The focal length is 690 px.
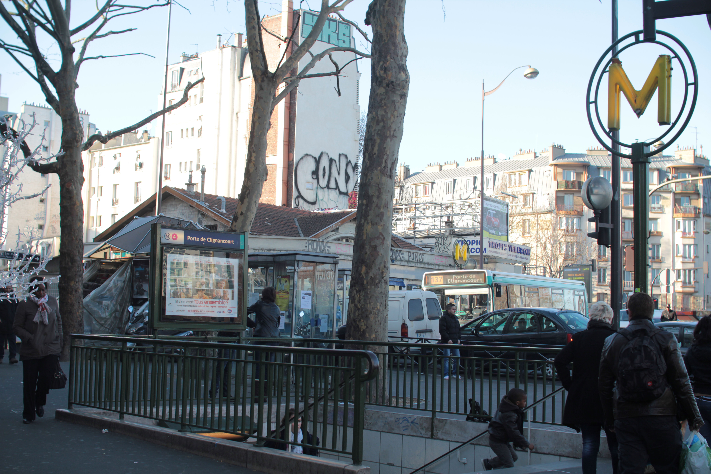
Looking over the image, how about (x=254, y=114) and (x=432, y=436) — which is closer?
(x=432, y=436)

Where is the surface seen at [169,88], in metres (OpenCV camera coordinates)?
(-19.23, -15.37, 71.25)

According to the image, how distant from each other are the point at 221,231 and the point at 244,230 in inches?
131

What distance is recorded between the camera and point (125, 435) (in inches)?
295

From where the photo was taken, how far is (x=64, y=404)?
9891 mm

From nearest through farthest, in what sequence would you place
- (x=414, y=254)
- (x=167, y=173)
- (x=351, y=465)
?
1. (x=351, y=465)
2. (x=414, y=254)
3. (x=167, y=173)

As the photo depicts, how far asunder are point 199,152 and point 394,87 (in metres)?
54.6

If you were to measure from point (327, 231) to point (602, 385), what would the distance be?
91.6 feet

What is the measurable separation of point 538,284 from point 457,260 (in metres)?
10.2

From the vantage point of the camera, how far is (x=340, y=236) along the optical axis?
3322 centimetres

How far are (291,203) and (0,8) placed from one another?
4083 cm

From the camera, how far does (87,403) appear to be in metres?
8.24

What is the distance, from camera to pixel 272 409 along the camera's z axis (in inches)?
245

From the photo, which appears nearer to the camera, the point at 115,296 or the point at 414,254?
the point at 115,296

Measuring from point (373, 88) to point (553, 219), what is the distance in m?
62.0

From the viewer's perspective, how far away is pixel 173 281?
9516 mm

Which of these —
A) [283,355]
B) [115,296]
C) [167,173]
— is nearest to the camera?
[283,355]

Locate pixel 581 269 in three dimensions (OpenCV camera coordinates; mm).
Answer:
(15570, 2276, 47625)

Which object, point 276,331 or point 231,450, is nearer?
point 231,450

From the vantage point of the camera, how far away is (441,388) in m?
9.16

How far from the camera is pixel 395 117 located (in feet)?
35.8

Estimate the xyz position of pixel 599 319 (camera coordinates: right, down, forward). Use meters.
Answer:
(2.11, 0.72, 5.96)

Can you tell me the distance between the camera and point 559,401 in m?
8.96
